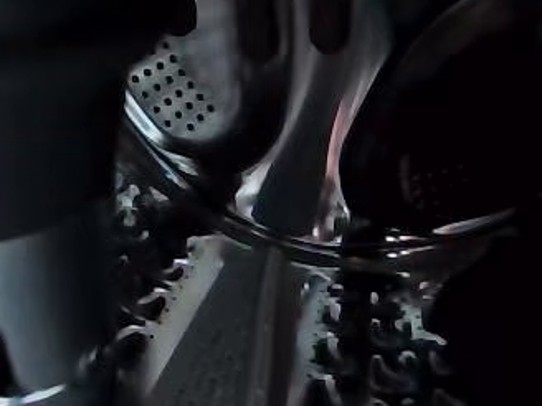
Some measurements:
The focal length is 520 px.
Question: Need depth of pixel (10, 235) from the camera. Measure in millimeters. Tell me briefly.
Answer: Close to 74 millimeters.

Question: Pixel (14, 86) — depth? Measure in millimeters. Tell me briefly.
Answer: About 59 millimeters from the camera.

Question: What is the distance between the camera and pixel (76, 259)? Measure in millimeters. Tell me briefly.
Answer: Maybe 83 millimeters.

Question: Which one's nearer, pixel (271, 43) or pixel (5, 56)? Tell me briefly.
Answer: Pixel (5, 56).

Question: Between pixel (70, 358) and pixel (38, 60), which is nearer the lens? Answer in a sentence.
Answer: Pixel (38, 60) is the nearer one.

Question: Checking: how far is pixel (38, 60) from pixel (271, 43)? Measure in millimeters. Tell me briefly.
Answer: Straight line: 153 millimeters.

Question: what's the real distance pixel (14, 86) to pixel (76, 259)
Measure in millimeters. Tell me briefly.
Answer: About 32 millimeters, straight-line.

